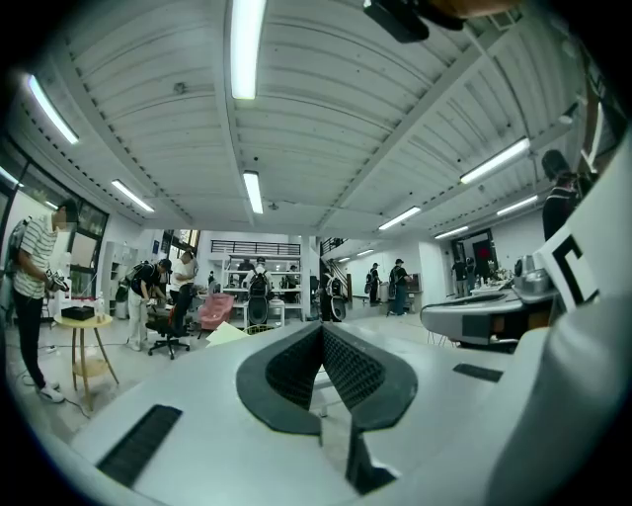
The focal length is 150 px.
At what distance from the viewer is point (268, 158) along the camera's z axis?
1846 millimetres

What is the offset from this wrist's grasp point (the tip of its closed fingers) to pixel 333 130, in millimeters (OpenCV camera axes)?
(147, -1461, 1357)

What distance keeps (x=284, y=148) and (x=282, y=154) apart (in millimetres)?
111

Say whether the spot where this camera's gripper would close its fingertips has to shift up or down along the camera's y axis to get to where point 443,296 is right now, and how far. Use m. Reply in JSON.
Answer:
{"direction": "down", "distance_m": 1.644}

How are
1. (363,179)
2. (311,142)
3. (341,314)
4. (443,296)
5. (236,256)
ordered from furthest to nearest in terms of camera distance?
(443,296) > (236,256) > (341,314) > (363,179) > (311,142)

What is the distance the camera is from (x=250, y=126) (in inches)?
51.97

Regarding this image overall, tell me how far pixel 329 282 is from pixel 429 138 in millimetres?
2798

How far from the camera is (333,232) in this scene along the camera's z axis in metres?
4.576

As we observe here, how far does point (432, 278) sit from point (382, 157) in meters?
4.554

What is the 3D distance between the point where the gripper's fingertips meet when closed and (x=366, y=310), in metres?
4.922

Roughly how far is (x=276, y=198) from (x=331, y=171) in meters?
1.269

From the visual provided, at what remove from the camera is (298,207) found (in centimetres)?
328.9

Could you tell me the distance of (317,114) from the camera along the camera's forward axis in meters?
1.253

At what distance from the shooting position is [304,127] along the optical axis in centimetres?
142.0

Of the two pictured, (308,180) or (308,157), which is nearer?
(308,157)

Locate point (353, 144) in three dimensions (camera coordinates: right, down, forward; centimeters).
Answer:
(42.6, -136.9, 166.1)

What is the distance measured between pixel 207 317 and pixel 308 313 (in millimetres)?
2326

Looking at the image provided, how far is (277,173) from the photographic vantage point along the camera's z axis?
2164mm

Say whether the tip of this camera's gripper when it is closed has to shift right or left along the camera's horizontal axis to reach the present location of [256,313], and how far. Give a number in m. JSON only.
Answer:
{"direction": "left", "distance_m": 1.066}

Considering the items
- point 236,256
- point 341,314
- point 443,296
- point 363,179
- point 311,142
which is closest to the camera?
point 311,142

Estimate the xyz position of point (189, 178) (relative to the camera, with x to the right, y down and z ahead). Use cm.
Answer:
(-225.4, -124.2, 191.1)

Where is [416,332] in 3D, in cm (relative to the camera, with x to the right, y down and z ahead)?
(203.7, 174.5, 258.9)

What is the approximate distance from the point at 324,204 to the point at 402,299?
3.602 m

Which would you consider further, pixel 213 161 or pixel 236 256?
pixel 236 256

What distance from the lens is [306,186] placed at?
254.0 cm

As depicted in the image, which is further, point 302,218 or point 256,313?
point 302,218

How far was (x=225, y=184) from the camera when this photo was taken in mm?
2259
